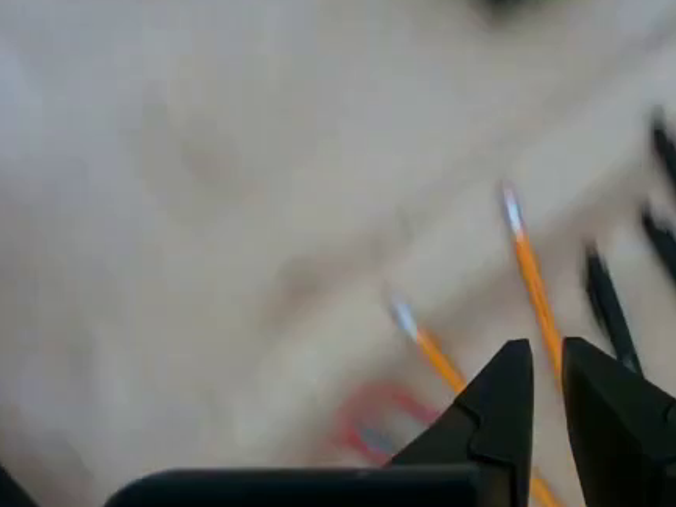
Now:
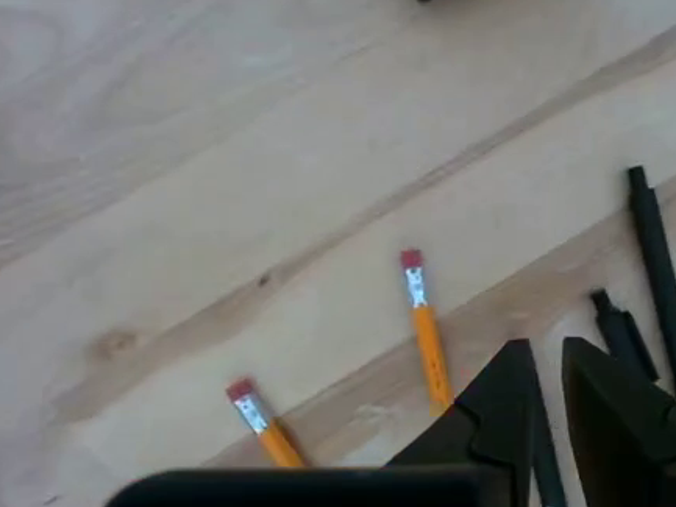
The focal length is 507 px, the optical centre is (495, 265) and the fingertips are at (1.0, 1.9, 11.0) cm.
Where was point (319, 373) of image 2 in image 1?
[450, 287]
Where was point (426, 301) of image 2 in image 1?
[521, 223]
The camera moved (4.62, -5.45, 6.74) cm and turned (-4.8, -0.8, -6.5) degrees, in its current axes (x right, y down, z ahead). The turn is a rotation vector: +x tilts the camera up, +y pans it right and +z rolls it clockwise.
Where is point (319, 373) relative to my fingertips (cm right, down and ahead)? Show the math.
Same point in image 1: (450, 287)
Lens distortion: small
Corrected for the turn = (450, 287) rotated by (4.8, 0.8, 6.5) degrees = (457, 240)
Disparity in x = 457 − 319 = 138 px
Pixels from centre = 457 − 495 = -38 px
Depth = (focal length × move right − pixels from centre × move ahead) ÷ disparity = (507 × 4.62 − (-38) × 6.74) ÷ 138 = (2342.34 − (-256.12)) ÷ 138 = 2598.46 ÷ 138 = 18.8 cm
Right of the camera = (x − centre x) × depth ÷ focal length = (319 − 495) × 18.8 ÷ 507 = -6.5 cm
Down from the camera = (y − centre y) × depth ÷ focal length = (373 − 265) × 18.8 ÷ 507 = 4.0 cm
Offset = (right, down, depth) − fingertips = (-6.5, 4.0, 18.8) − (1.0, 1.9, 11.0) = (-7.5, 2.1, 7.8) cm
Between the fingers? no
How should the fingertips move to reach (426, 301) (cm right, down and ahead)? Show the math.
Same point in image 1: (521, 223)
Lens distortion: small
Corrected for the turn = (521, 223) rotated by (4.8, 0.8, 6.5) degrees = (535, 184)
Disparity in y = 184 − 301 = -117 px
Pixels from centre = 184 − 265 = -81 px
Depth = (focal length × move down − pixels from centre × move ahead) ÷ disparity = (507 × (-5.45) − (-81) × 6.74) ÷ (-117) = (-2763.15 − (-545.94)) ÷ (-117) = -2217.21 ÷ (-117) = 19.0 cm
Right of the camera = (x − centre x) × depth ÷ focal length = (426 − 495) × 19.0 ÷ 507 = -2.6 cm
Down from the camera = (y − centre y) × depth ÷ focal length = (301 − 265) × 19.0 ÷ 507 = 1.3 cm
Offset = (right, down, depth) − fingertips = (-2.6, 1.3, 19.0) − (1.0, 1.9, 11.0) = (-3.6, -0.6, 8.0) cm
Between the fingers? no
